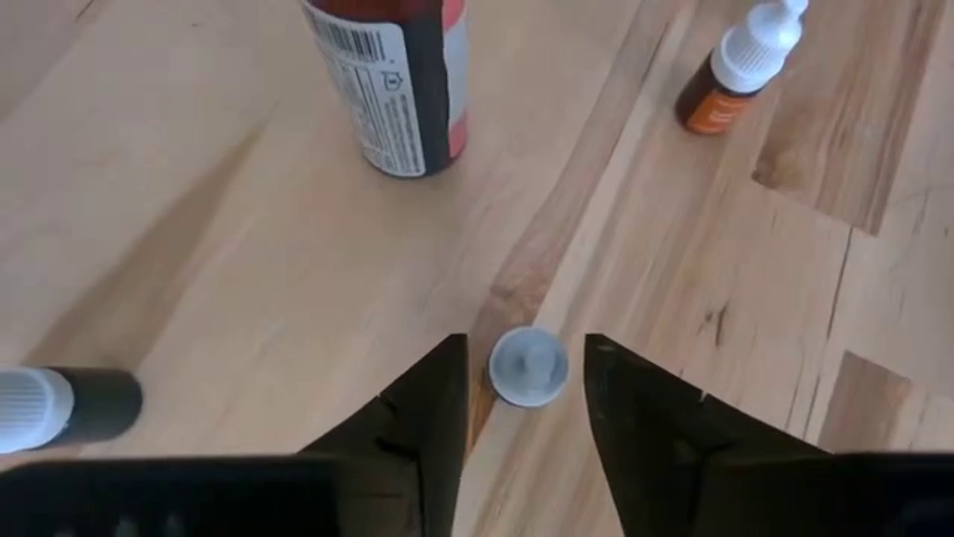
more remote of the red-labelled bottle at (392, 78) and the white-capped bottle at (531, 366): white-capped bottle
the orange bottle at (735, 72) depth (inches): 5
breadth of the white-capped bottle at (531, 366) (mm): 22
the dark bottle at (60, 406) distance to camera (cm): 11
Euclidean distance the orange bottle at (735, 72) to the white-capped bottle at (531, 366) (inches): 4
